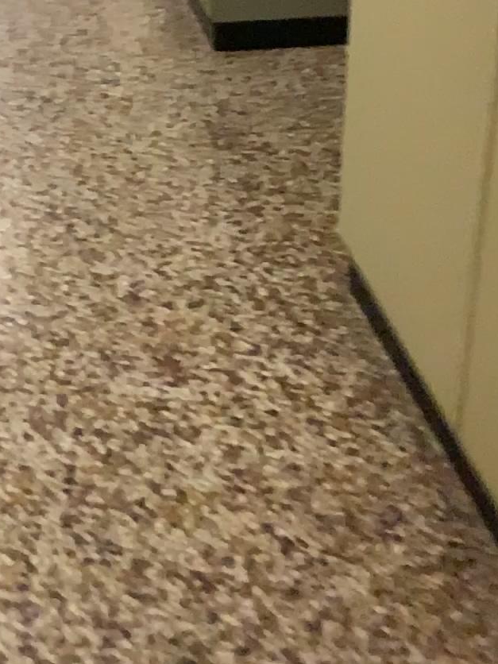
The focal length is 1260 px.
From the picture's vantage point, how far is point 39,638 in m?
1.78

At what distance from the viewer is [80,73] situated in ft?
11.4

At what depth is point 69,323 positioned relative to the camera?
7.98 feet

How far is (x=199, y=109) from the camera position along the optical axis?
129 inches

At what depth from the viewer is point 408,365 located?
218 centimetres

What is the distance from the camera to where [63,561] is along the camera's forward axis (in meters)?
1.91

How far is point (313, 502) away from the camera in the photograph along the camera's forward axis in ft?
6.64

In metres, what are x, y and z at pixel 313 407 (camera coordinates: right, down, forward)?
(0.11, 0.13, 2.23)

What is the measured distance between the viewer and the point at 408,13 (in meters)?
1.92

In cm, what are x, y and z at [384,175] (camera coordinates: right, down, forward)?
(23, -27, 215)

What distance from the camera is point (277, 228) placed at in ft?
9.01
